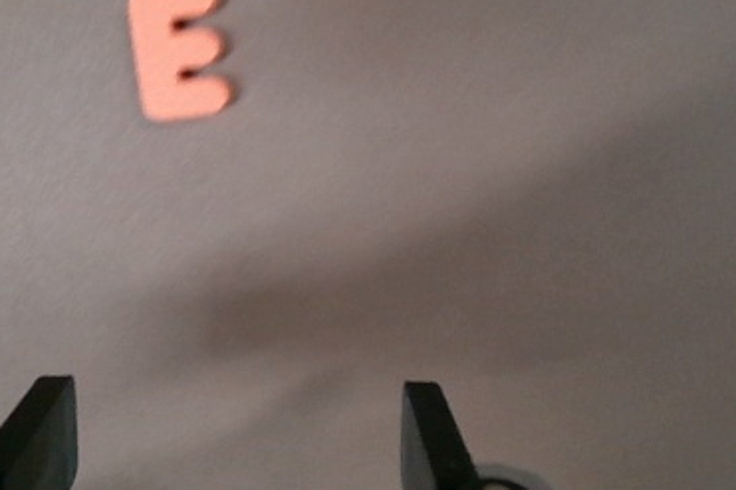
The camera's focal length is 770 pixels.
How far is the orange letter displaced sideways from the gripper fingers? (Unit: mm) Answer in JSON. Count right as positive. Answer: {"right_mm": -17}
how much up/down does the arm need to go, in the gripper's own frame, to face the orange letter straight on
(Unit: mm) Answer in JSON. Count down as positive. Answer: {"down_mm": -82}
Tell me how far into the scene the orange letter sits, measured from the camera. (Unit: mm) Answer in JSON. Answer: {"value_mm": 182}
